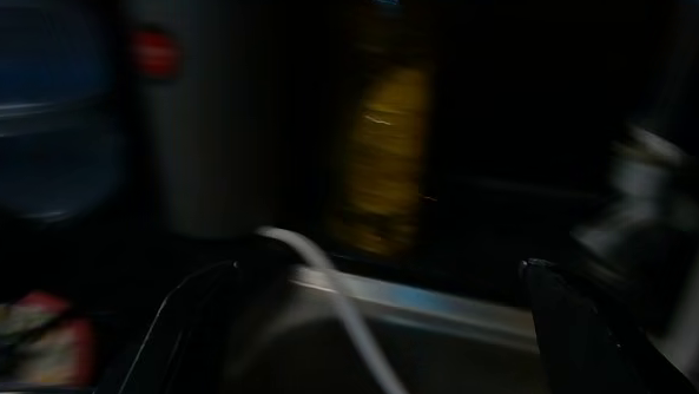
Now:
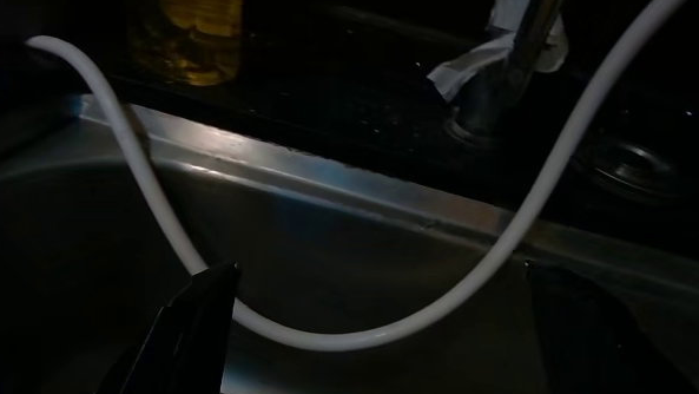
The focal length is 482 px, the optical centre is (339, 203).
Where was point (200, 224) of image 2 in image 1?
[401, 364]
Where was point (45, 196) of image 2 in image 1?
[293, 349]
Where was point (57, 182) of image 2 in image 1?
[300, 338]
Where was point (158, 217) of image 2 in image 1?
[373, 361]
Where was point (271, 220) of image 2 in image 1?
[458, 358]
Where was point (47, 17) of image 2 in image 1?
[277, 214]
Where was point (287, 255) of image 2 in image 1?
[472, 387]
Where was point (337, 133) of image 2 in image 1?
[503, 284]
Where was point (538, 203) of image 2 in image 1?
[696, 336]
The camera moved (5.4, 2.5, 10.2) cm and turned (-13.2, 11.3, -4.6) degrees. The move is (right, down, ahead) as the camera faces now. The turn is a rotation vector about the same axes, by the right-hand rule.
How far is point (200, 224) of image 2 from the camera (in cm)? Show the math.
Same point in image 1: (401, 364)
Lens distortion: small
Corrected for the turn = (401, 364) rotated by (13.2, -11.3, 4.6) degrees = (296, 247)
Disparity in x = 296 - 200 = 96 px
Pixels from centre = 296 - 339 = -43 px
Depth = (focal length * move right - pixels from centre * move ahead) / disparity = (482 * 5.4 - (-43) * 10.2) / 96 = (2602.8 - (-438.6)) / 96 = 3041.4 / 96 = 31.7 cm
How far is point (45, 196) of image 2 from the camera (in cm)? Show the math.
Same point in image 1: (293, 349)
Lens distortion: small
Corrected for the turn = (293, 349) rotated by (13.2, -11.3, 4.6) degrees = (190, 229)
Disparity in x = 190 - 45 = 145 px
Pixels from centre = 190 - 339 = -149 px
Depth = (focal length * move right - pixels from centre * move ahead) / disparity = (482 * 5.4 - (-149) * 10.2) / 145 = (2602.8 - (-1519.8)) / 145 = 4122.6 / 145 = 28.4 cm
